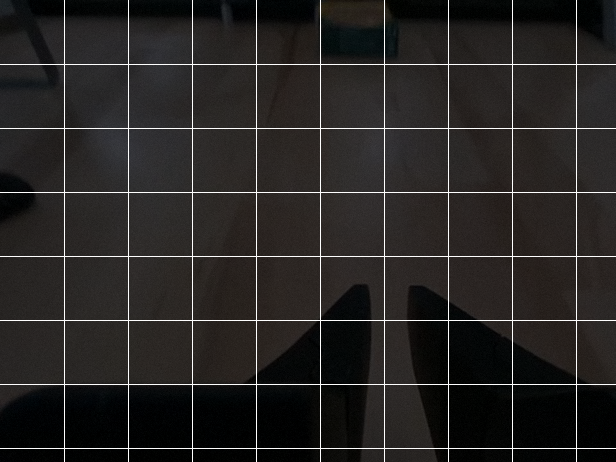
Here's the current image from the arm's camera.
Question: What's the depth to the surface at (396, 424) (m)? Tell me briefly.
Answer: Somewhere near 0.123 m.

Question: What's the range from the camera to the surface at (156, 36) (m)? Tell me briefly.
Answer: Estimated at 0.455 m.

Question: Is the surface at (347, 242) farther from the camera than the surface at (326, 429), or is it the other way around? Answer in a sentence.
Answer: The surface at (347, 242) is more distant.

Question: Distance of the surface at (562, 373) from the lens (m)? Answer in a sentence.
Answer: It's about 0.057 m away.

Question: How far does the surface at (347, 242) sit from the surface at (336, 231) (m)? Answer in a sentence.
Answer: They're about 0.009 m apart.

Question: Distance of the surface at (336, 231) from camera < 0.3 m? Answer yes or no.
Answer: yes

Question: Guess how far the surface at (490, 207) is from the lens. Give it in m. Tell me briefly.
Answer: 0.203 m.

